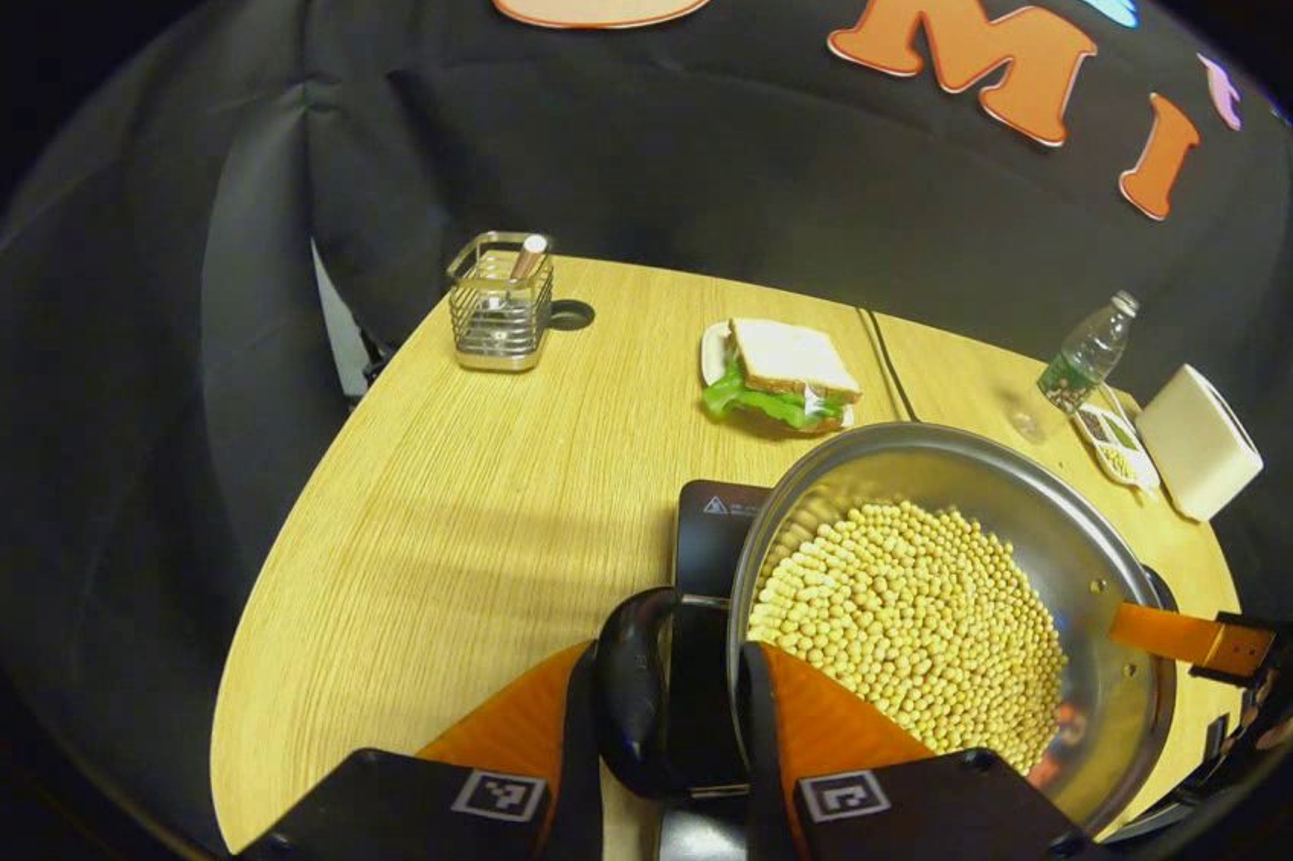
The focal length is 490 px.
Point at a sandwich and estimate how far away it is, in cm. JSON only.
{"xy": [775, 372], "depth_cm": 39.2}
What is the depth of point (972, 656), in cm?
18.8
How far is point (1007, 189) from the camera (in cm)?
46.7
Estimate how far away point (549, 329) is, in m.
0.459
